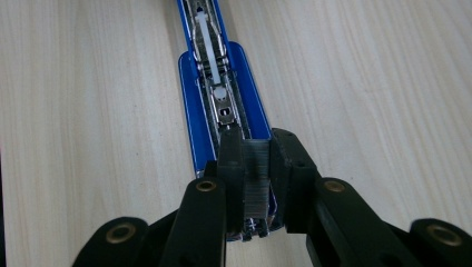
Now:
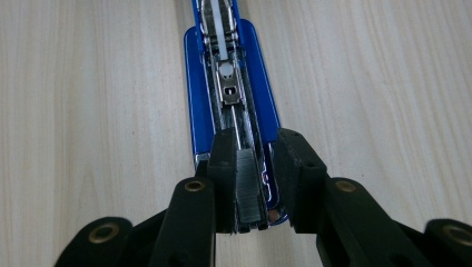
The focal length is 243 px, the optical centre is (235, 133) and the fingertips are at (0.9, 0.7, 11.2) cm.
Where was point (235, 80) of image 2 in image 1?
[229, 102]
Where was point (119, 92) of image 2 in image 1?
[121, 117]
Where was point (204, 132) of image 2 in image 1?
[203, 150]
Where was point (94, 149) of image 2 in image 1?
[101, 172]
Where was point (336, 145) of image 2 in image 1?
[325, 152]
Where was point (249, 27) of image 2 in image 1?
[238, 48]
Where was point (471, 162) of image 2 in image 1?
[448, 160]
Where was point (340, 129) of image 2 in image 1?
[328, 137]
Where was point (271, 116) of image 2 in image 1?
[263, 129]
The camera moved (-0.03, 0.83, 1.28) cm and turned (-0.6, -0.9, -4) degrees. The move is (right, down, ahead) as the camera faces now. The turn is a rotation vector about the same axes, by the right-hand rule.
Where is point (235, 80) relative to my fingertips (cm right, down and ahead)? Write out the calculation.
In image 1: (229, 102)
Lens distortion: small
Corrected for the turn = (229, 102) rotated by (0.6, 0.9, 4) degrees = (235, 99)
Shift in y = 99 - 80 = 19 px
Pixels from centre = 99 - 133 = -34 px
Depth = (focal length · move down - pixels from centre · move ahead) / shift = (243 · 0.83 - (-34) · 1.28) / 19 = (201.69 - (-43.52)) / 19 = 245.21 / 19 = 12.9 cm
Right of the camera = (x - centre x) · depth / focal length = (235 - 235) · 12.9 / 243 = 0.0 cm
Down from the camera = (y - centre y) · depth / focal length = (80 - 133) · 12.9 / 243 = -2.8 cm
Offset = (right, down, depth) - fingertips = (0.0, -2.8, 12.9) - (0.9, 0.7, 11.2) = (-0.9, -3.5, 1.7) cm
If I closed now, would that point be between the fingertips? no
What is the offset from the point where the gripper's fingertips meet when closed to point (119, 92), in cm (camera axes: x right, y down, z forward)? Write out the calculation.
In image 1: (121, 117)
Lens distortion: small
Corrected for the turn = (121, 117) rotated by (0.6, 0.9, 4) degrees = (127, 107)
Shift in y = 107 - 92 = 15 px
Pixels from centre = 107 - 133 = -26 px
Depth = (focal length · move down - pixels from centre · move ahead) / shift = (243 · 0.83 - (-26) · 1.28) / 15 = (201.69 - (-33.28)) / 15 = 234.97 / 15 = 15.7 cm
Right of the camera = (x - centre x) · depth / focal length = (119 - 235) · 15.7 / 243 = -7.5 cm
Down from the camera = (y - centre y) · depth / focal length = (92 - 133) · 15.7 / 243 = -2.6 cm
Offset = (right, down, depth) - fingertips = (-7.5, -2.6, 15.7) - (0.9, 0.7, 11.2) = (-8.4, -3.3, 4.5) cm
If I closed now, would that point be between the fingertips? no
